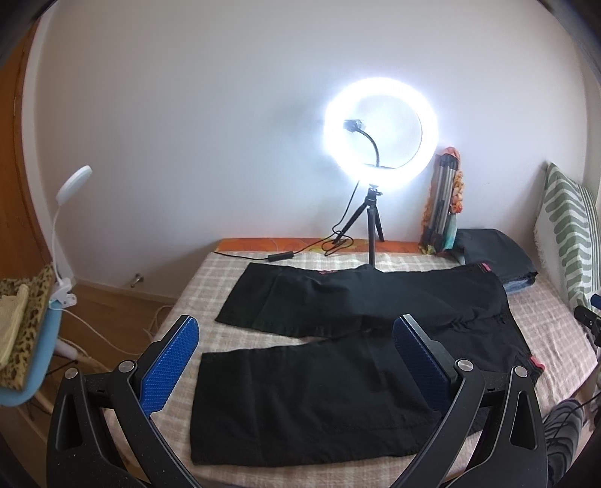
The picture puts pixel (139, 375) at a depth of 6 cm.
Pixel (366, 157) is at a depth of 54 cm.
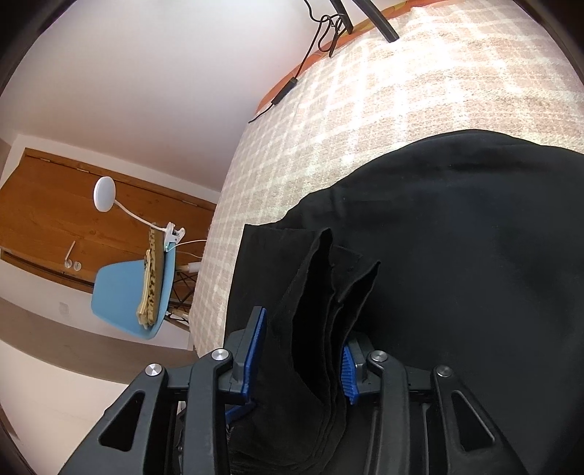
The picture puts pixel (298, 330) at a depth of 11 cm.
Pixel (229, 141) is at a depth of 84 cm.
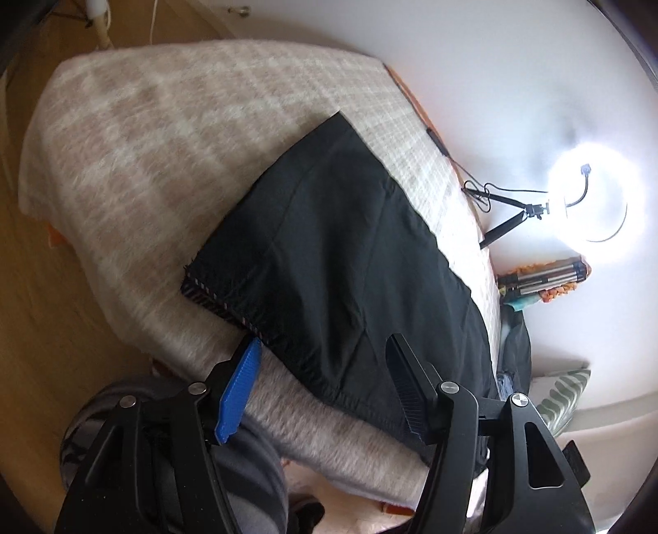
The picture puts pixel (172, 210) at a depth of 11 cm.
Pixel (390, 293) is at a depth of 20 cm.
